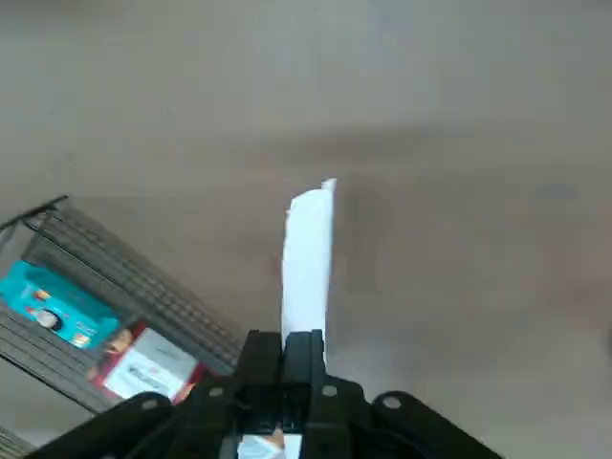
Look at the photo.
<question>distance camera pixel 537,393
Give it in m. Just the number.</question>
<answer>0.453</answer>
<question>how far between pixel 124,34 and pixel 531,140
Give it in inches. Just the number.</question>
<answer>15.1</answer>
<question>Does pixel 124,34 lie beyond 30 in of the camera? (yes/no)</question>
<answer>no</answer>
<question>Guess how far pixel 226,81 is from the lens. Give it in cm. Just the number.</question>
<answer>34.0</answer>
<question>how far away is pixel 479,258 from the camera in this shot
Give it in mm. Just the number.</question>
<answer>389</answer>
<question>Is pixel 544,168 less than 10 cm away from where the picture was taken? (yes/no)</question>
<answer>no</answer>
